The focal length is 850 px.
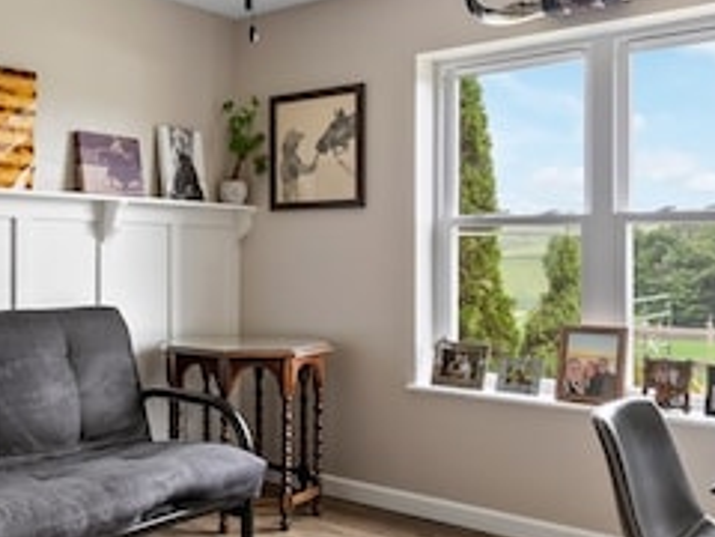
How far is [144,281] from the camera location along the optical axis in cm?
416

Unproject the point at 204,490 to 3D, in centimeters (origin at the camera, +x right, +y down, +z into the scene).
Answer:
(-59, 84, 315)

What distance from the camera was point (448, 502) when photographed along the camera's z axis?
403cm

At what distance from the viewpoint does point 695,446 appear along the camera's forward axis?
11.5 feet

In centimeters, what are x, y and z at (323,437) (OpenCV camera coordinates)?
(-20, 87, 441)

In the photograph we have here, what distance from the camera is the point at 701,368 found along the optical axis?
361 centimetres

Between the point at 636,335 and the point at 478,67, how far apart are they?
1.42m

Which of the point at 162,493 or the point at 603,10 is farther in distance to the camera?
the point at 603,10

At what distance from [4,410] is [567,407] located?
2.29 metres

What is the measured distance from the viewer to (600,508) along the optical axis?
11.9 feet

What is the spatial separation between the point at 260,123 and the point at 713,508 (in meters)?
2.79

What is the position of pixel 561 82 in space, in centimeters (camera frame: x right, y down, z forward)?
(87, -82, 398)

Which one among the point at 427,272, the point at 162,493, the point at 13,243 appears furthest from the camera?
the point at 427,272

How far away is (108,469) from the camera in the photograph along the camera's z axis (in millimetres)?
3022

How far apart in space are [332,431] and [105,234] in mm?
1542

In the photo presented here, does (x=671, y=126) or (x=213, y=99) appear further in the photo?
(x=213, y=99)

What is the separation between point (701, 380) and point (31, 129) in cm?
297

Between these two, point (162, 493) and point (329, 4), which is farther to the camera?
point (329, 4)

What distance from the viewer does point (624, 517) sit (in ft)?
7.31

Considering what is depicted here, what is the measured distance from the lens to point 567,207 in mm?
3930

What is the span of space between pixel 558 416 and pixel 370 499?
106 cm

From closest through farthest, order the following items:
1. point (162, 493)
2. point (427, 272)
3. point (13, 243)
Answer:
point (162, 493) → point (13, 243) → point (427, 272)

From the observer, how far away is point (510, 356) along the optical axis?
409cm
